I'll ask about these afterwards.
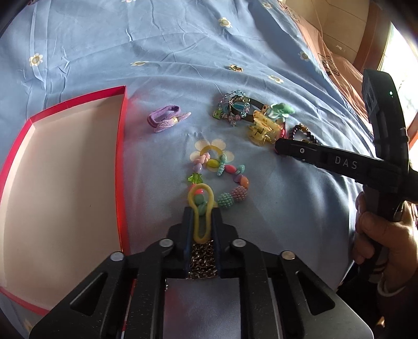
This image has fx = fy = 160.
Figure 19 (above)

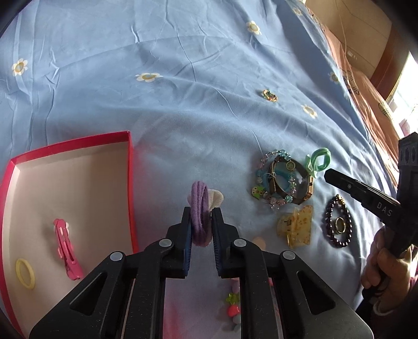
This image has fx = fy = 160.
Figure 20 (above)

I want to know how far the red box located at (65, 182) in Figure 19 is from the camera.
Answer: Maybe 12.9 cm.
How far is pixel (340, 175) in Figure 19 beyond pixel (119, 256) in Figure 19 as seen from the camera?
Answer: Estimated 9.4 cm.
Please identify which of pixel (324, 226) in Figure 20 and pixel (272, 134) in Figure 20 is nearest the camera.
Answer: Closer: pixel (324, 226) in Figure 20
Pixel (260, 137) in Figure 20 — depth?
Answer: About 19.3 cm.
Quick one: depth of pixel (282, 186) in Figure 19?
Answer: Its depth is about 14.8 cm.
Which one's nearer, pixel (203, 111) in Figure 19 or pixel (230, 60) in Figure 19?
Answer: Pixel (203, 111) in Figure 19 sits closer.
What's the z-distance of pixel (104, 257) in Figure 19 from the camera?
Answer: 9.8 cm, roughly.
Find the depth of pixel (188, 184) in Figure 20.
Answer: Estimated at 15.7 cm.
